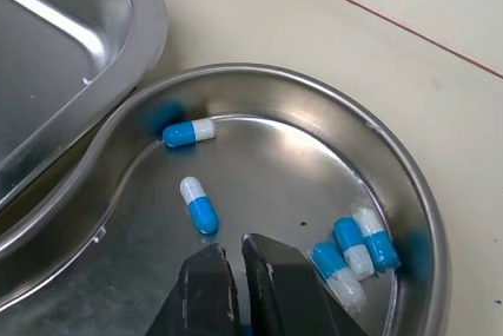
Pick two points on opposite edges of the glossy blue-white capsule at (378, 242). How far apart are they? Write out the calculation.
Real size ≈ 2.1 cm
Edges: (363, 207), (390, 269)
Apparent size = √((390 - 363)² + (269 - 207)²) = 68 px
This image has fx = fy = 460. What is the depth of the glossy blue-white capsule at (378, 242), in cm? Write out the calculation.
Depth = focal length × real size / apparent size = 460 × 2.1 / 68 = 14.2 cm
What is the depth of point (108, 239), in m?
0.15
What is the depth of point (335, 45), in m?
0.18
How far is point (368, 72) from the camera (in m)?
0.17
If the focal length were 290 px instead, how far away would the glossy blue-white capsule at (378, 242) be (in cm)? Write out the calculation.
Depth = focal length × real size / apparent size = 290 × 2.1 / 68 = 9.0 cm
